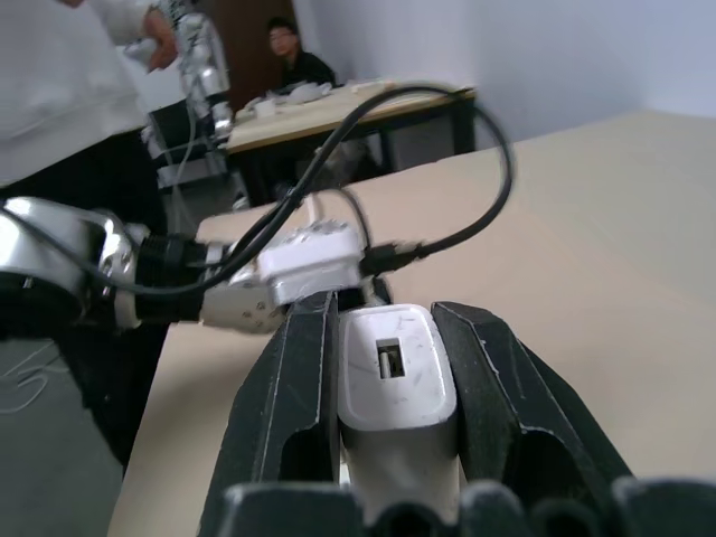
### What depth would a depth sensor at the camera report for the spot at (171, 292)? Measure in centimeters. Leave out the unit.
22

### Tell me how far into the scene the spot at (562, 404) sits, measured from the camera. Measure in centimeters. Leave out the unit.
6

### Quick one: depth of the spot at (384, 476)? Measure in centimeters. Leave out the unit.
8

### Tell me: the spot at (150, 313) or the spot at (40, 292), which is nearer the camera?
spot at (40, 292)

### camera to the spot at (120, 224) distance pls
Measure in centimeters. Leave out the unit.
28

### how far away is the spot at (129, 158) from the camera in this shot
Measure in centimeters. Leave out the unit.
84

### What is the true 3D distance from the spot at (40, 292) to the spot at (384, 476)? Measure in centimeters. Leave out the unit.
23

